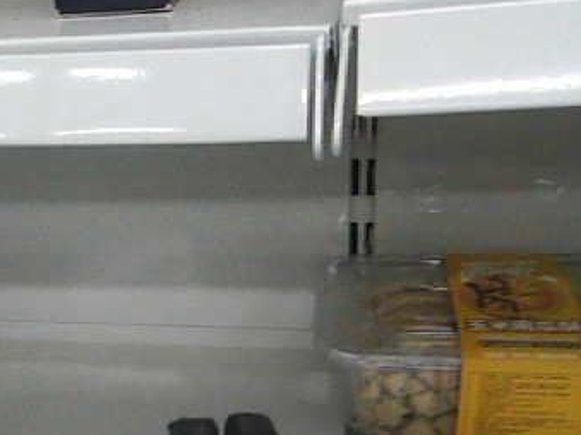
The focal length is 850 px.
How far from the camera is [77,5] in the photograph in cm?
31.5

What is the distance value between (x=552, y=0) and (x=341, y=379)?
0.345 metres

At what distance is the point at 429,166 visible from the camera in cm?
61.5

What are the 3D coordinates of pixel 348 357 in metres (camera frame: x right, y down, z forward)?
(0.034, 0.082, 0.496)

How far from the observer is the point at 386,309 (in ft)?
1.796

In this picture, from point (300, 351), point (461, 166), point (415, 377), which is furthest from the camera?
point (300, 351)

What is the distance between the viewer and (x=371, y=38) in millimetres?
238

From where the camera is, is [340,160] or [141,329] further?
[141,329]

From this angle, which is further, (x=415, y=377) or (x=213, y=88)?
(x=415, y=377)

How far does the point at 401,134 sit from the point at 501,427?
214mm

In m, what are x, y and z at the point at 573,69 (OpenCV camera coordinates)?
(0.073, -0.038, 0.233)

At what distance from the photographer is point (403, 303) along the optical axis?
1.812ft

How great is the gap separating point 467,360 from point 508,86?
0.278 metres

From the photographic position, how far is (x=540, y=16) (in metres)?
0.233

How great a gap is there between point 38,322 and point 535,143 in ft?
1.364

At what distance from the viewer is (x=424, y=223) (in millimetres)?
630

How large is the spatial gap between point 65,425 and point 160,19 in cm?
38.2

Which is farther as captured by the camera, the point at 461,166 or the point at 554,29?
the point at 461,166

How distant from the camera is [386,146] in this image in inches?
24.16

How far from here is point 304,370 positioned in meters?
0.656

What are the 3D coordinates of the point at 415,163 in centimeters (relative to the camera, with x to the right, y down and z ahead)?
(8.8, -3.8, 61.5)

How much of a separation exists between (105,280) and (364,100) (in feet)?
1.574

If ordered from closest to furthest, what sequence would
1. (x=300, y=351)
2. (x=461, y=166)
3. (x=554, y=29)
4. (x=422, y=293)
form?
(x=554, y=29) → (x=422, y=293) → (x=461, y=166) → (x=300, y=351)
